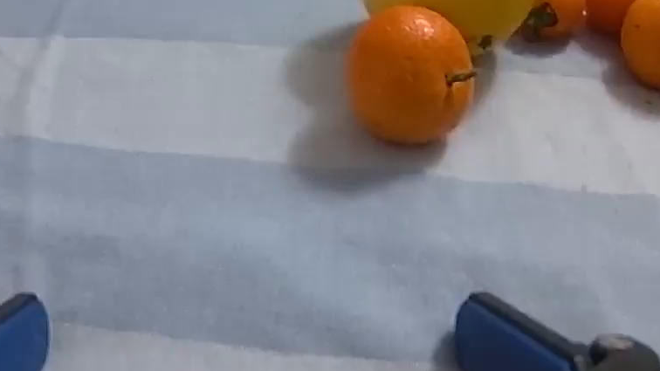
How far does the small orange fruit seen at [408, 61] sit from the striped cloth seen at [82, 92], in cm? ~11.5 cm.
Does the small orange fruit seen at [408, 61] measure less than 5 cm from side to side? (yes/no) Yes.
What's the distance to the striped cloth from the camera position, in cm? ~22.8 cm.
